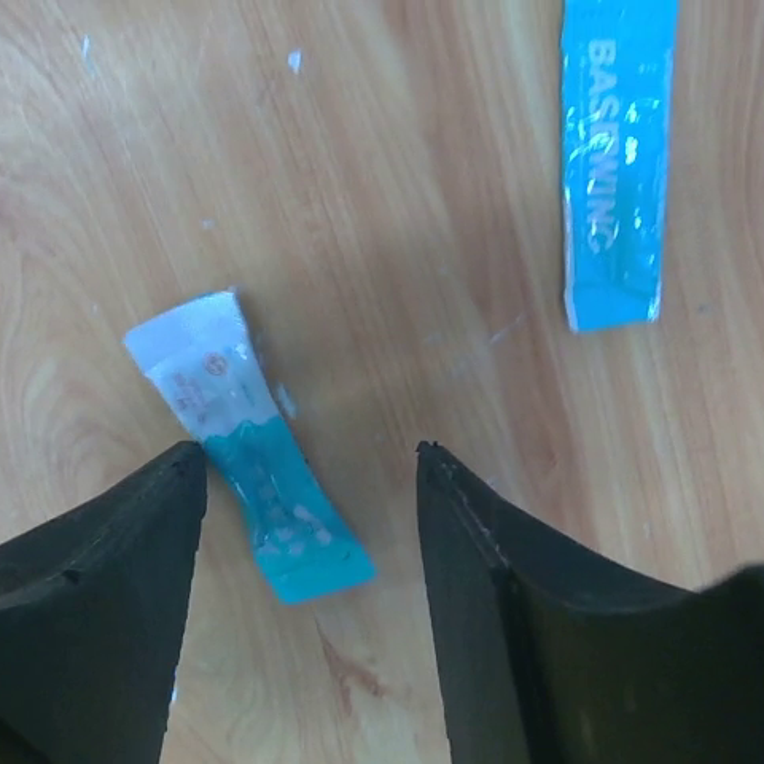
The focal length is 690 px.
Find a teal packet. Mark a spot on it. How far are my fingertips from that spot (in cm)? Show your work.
Where the fingertips would meet: pixel (308, 460), depth ≈ 14.9 cm
Teal packet: pixel (616, 31), depth ≈ 13.9 cm
Forward = object depth - fingertip depth = 13.9 - 14.9 = -1.0 cm
Right of the fingertips ≈ 6.4 cm
Down from the fingertips ≈ -8.9 cm
Straight-line distance = √(forward² + right² + down²) = √((-1.0)² + 6.4² + (-8.9)²) = 11.0 cm
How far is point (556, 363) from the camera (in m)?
0.159
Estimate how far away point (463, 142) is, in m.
0.144
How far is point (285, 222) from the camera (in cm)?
14.2
